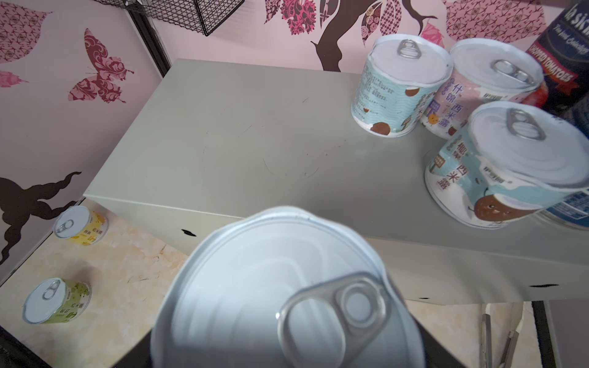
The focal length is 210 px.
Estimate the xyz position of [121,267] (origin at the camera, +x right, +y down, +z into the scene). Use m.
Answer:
(-0.389, 0.206, 0.487)

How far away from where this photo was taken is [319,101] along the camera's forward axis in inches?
9.93

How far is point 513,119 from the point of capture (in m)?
0.153

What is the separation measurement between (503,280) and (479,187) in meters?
0.145

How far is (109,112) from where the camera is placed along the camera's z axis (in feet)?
2.062

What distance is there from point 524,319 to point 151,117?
73.4cm

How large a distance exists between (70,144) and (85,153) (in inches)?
1.80

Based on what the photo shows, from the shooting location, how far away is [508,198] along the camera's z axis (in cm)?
14.0

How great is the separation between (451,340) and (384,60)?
20.86 inches

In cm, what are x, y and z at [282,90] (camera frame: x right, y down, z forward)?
(-0.5, -10.0, 26.3)

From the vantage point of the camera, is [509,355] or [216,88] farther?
[509,355]

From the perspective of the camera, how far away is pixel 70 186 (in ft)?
1.957

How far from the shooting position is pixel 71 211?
49.2 centimetres

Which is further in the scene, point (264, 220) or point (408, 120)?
point (408, 120)

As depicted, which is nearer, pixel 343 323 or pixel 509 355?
pixel 343 323

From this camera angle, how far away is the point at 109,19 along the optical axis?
55.7cm

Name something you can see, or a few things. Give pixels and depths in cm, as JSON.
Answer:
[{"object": "yellow-label can", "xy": [81, 224], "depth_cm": 47.5}]

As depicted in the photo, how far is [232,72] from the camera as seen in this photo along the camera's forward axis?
0.922 ft
